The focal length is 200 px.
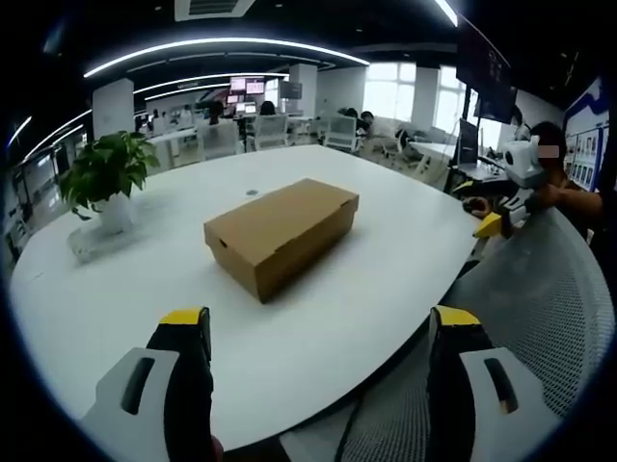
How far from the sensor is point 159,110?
4.248m

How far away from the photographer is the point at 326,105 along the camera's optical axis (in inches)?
254.55

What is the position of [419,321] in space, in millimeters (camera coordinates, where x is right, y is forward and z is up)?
(173, 282, -164)

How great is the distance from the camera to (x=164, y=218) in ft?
1.641

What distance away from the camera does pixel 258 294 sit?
0.293m

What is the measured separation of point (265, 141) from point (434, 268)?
9.431ft

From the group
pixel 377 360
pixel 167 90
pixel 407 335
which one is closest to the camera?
pixel 377 360

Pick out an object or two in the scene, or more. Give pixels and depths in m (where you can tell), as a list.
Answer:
- plain brown cardboard shoe box (281,234): 0.321 m
- white oval worktop (376,279): 0.367 m
- white pot (117,214)

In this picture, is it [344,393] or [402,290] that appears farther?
[402,290]

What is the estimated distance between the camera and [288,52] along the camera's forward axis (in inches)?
172.22

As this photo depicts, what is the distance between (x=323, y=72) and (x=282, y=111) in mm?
4184

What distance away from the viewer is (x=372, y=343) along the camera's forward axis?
10.14 inches

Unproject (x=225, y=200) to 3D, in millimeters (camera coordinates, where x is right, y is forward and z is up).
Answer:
(-292, 606, 75)

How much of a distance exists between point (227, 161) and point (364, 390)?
112.1 cm

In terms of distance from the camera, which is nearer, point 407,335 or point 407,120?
point 407,335

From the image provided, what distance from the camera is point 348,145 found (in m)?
3.137

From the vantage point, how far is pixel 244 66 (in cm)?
496.0

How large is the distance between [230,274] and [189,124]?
5795 mm
